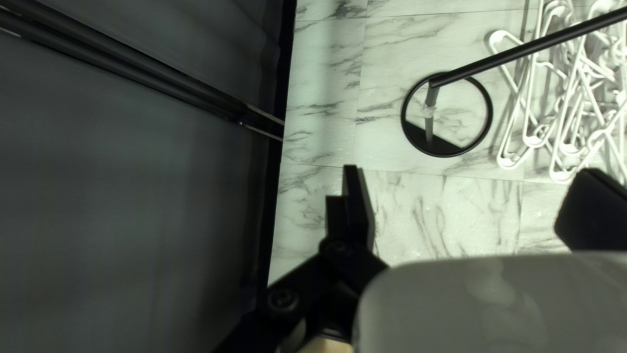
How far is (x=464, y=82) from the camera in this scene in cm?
66.5

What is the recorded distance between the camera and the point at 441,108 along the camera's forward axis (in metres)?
0.676

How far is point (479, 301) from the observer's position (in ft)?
0.240

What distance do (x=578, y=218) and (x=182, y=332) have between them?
0.692 m

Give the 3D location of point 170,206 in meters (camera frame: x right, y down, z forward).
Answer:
(-0.254, 0.036, 0.630)

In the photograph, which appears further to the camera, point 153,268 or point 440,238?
point 440,238

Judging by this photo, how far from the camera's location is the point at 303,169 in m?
0.755

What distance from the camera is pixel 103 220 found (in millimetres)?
508

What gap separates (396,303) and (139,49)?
0.583 m

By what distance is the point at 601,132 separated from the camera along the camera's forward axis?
1.927 feet

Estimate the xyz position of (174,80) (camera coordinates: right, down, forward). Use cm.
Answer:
(-23.2, -17.3, 59.3)

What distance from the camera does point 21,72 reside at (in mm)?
403

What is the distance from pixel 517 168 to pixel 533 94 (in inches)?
5.20

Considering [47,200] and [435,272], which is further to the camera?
[47,200]

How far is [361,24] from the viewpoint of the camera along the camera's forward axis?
73.4cm

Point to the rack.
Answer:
[522, 51]

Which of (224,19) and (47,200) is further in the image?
(224,19)

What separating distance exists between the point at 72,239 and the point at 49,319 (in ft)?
0.326
